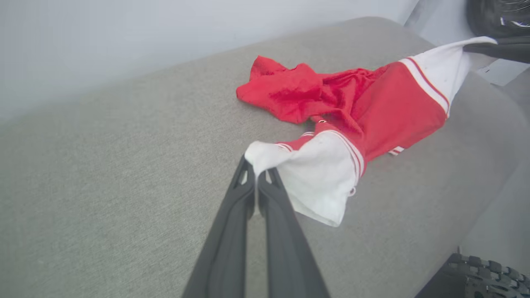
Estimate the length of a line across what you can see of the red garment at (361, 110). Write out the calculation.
Physical size ≈ 26.8 cm
Edge pixels: (266, 109), (447, 111)
Apparent size = √((447 - 266)² + (111 - 109)²) = 181 px
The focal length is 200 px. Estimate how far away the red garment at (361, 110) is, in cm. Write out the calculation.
Distance = focal length × physical size / apparent size = 200 × 26.8 / 181 = 29.6 cm
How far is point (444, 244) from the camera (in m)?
0.263
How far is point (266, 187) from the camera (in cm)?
7.9
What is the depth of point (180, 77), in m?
0.383
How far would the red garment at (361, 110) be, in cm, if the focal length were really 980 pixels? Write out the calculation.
Distance = focal length × physical size / apparent size = 980 × 26.8 / 181 = 145.1 cm
